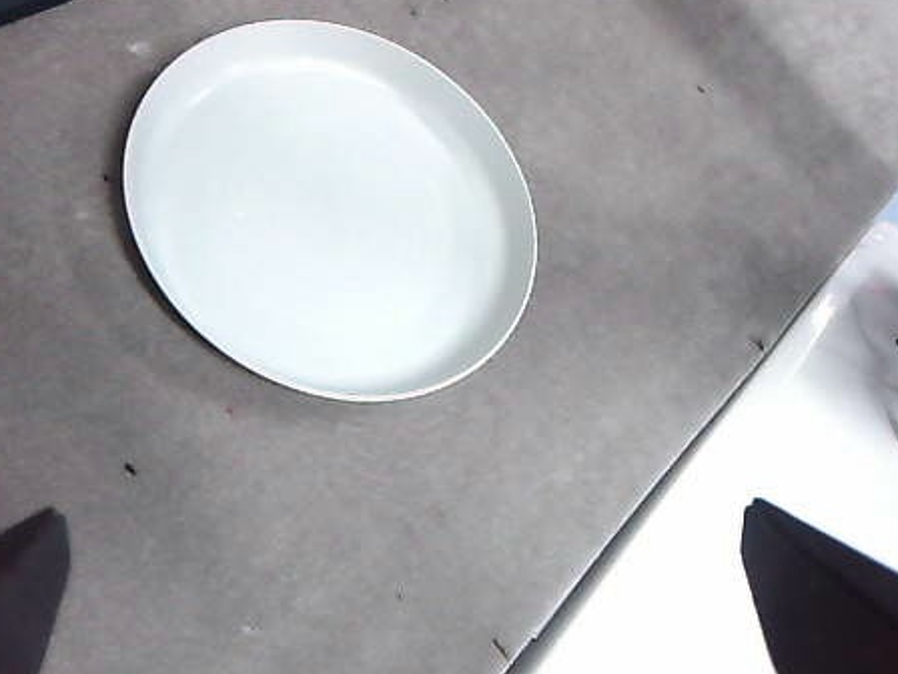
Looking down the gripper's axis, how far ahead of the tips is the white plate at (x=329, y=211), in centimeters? 29.4
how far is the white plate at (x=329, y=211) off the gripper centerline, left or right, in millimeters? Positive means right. -36
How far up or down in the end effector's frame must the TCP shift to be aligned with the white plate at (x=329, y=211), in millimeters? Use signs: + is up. -31
